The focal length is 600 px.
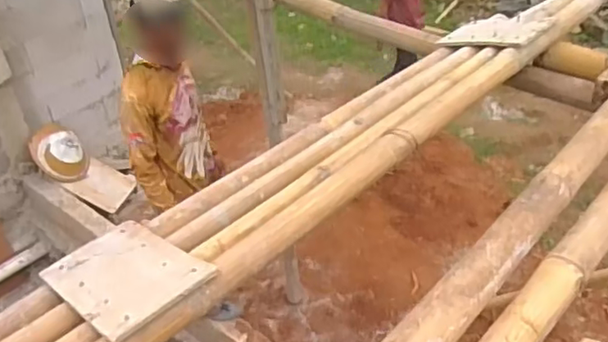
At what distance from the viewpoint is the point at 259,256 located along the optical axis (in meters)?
0.908

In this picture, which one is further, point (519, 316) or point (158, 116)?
point (158, 116)

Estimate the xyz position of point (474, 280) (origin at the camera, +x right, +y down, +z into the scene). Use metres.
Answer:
(0.213, 0.138, 0.748)

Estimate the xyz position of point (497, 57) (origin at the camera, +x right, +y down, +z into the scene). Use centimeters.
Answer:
(44.3, -25.8, 136.5)

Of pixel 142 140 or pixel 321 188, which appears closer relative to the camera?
pixel 321 188

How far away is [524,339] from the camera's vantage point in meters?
0.694

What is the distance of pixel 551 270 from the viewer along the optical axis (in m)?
0.786

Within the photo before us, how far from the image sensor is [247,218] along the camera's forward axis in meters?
1.007

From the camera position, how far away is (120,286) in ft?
2.914

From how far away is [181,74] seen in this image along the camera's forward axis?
8.006 ft

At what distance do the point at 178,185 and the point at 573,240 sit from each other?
6.348 ft

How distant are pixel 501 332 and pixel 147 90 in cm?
189.4

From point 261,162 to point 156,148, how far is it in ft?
4.367

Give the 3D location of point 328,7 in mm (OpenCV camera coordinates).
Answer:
(82, -536, 1970)

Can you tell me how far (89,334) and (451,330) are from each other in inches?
19.06

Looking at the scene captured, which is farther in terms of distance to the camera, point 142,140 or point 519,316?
point 142,140

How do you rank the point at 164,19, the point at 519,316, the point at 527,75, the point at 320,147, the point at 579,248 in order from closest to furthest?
the point at 519,316 < the point at 579,248 < the point at 320,147 < the point at 527,75 < the point at 164,19

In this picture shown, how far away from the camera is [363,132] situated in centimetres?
119.9

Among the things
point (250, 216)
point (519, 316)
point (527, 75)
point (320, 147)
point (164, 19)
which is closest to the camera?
point (519, 316)

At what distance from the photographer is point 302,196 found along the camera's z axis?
101.9 centimetres

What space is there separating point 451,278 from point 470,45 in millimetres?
884

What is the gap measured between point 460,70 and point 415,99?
0.487ft

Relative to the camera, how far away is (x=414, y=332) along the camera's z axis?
2.238 feet
